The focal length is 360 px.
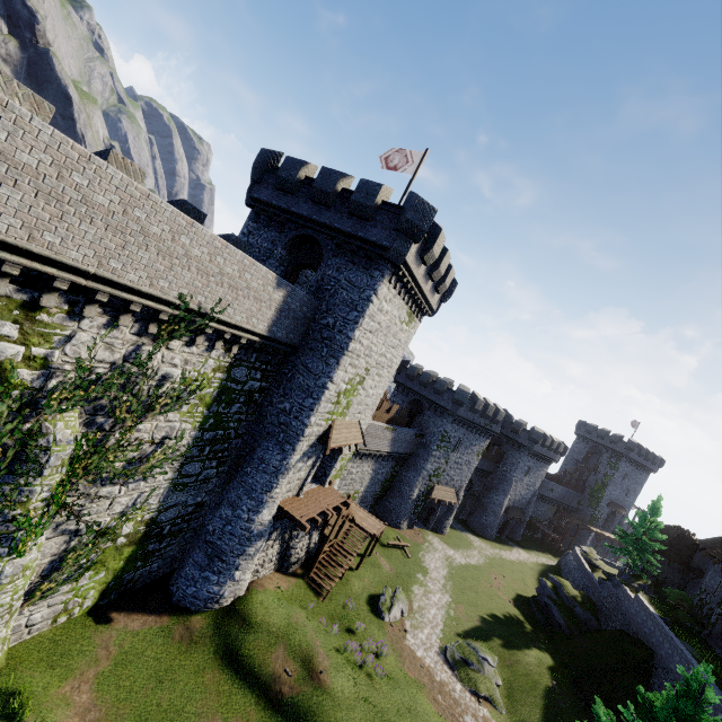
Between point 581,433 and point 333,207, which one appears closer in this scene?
point 333,207

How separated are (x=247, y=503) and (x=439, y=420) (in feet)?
88.1

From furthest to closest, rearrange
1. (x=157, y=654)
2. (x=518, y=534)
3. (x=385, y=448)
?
(x=518, y=534) → (x=385, y=448) → (x=157, y=654)

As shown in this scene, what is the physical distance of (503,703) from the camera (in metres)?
22.9

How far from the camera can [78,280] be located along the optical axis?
9.16 meters

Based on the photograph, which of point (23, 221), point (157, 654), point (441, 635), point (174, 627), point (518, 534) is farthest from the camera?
point (518, 534)

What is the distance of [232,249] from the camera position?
41.7 feet

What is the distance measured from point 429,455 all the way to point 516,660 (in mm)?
18218

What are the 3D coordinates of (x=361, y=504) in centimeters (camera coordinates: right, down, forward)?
(6, 1513, 3797)

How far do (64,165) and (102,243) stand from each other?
1.81 meters

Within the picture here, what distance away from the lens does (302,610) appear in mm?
21297

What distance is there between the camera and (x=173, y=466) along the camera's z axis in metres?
15.8

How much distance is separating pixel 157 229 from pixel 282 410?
10.8 meters

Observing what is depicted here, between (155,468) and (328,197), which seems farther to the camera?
(328,197)

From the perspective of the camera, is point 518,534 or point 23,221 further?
point 518,534

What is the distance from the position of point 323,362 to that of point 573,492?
66.5 metres

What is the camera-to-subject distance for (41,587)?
1248 cm

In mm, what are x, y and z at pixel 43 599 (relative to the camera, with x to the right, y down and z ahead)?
(-11573, 8695, 13156)

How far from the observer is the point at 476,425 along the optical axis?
140 feet

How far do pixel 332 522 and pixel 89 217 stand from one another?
30447 millimetres

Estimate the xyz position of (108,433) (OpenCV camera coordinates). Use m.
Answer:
(-8.65, 2.50, 12.38)

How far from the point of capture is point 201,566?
712 inches

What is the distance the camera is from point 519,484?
54188mm
